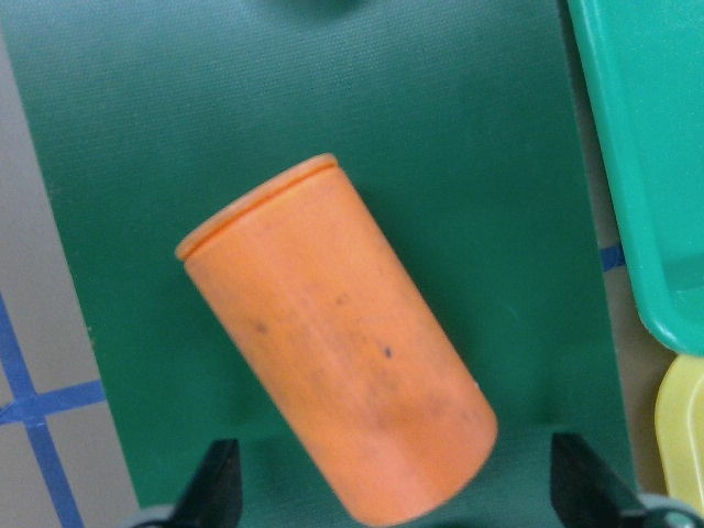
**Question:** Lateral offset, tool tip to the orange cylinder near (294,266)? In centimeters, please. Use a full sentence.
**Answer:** The horizontal offset in the image from the tool tip to the orange cylinder near (294,266) is 2.5 cm to the left.

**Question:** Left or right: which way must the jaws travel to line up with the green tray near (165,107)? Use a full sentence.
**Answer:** To grasp the green tray near (165,107), the jaws have to slide left.

